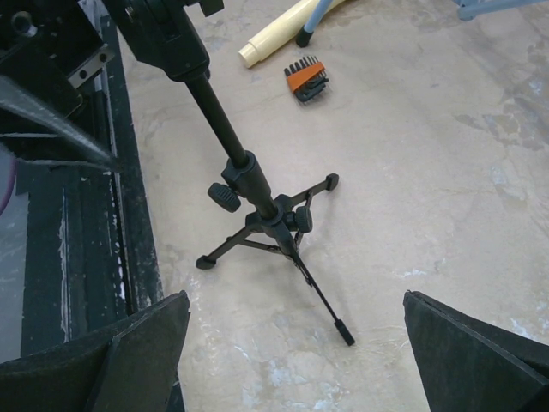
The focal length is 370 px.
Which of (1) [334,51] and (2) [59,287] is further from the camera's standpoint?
(1) [334,51]

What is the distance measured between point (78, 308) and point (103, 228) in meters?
0.09

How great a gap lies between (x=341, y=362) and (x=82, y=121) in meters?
0.48

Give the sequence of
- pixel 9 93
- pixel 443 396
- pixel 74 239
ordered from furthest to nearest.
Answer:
pixel 74 239, pixel 9 93, pixel 443 396

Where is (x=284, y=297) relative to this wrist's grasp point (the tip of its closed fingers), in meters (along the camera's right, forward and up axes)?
(0.001, 0.207, -0.049)

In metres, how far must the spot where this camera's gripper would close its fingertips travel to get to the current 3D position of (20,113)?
0.18

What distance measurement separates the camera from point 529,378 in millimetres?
64

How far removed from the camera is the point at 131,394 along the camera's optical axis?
0.317ft

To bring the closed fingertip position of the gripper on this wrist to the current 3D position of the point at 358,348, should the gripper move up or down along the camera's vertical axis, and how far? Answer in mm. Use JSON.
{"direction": "down", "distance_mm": 84}

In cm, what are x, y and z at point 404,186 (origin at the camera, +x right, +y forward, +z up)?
(13.5, 37.7, 2.0)

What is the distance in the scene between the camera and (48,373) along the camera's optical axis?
0.220 feet

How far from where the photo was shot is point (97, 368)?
81 millimetres

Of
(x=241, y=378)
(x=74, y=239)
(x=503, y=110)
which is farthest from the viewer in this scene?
(x=74, y=239)

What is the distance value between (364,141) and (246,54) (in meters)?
0.21

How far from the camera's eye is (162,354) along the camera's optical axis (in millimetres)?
118

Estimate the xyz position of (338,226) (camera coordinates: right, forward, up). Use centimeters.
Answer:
(6.5, 37.4, -2.0)

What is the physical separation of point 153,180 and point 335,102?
0.24 meters

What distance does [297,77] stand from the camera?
1.564ft

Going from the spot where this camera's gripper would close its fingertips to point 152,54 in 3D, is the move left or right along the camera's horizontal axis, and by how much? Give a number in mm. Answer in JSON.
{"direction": "left", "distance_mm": 65}

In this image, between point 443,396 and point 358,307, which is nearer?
point 443,396

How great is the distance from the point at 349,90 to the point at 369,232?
197mm

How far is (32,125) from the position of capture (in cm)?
22.1

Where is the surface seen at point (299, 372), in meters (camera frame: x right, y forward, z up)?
(0.022, 0.315, -0.142)

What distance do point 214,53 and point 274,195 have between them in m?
0.28

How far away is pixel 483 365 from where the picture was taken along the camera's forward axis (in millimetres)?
80

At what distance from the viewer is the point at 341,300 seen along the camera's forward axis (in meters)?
0.34

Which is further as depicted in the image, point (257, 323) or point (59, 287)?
point (59, 287)
